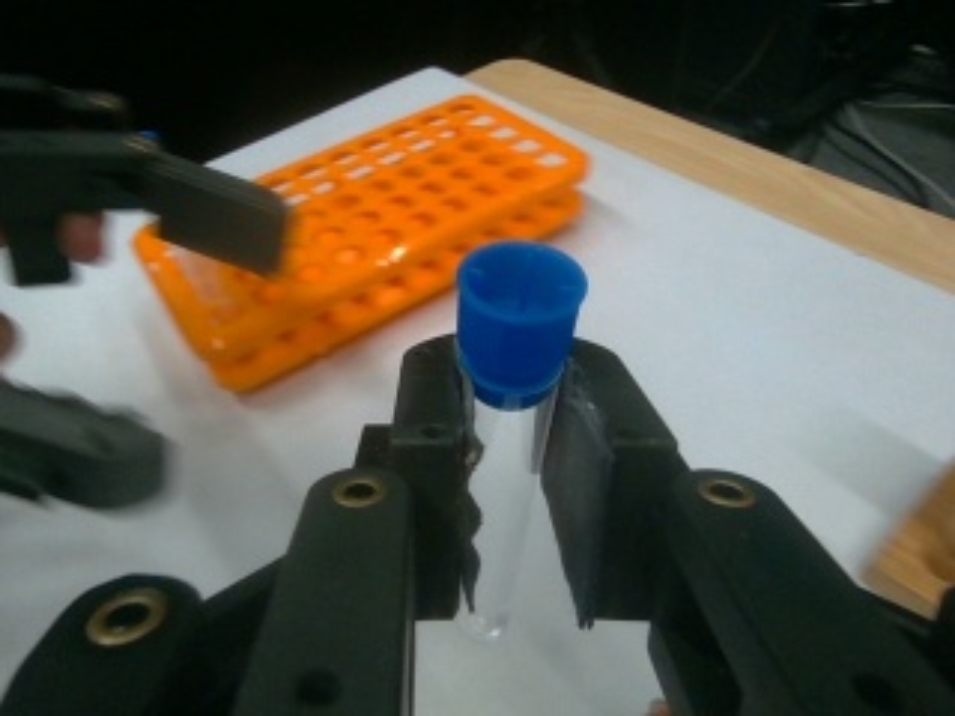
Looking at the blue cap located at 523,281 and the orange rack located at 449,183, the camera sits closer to the blue cap.
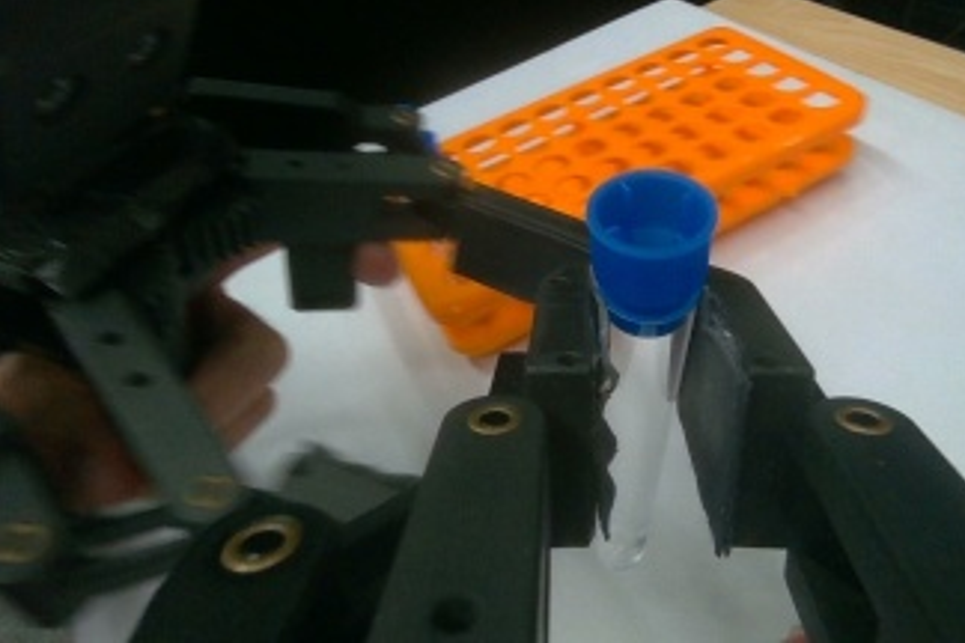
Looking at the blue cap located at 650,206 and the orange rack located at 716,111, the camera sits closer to the blue cap.
